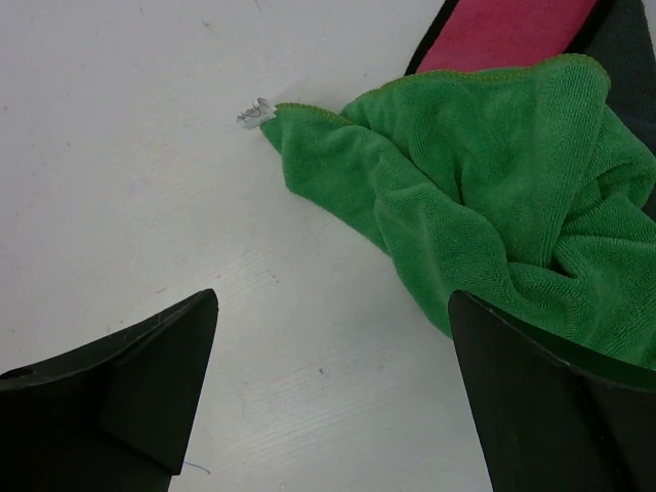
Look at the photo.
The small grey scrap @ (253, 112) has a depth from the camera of 28 centimeters.
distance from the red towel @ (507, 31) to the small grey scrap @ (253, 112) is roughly 17 centimeters
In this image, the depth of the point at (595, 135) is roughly 18 centimeters.
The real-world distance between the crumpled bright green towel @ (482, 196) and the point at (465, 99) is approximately 5 centimeters.
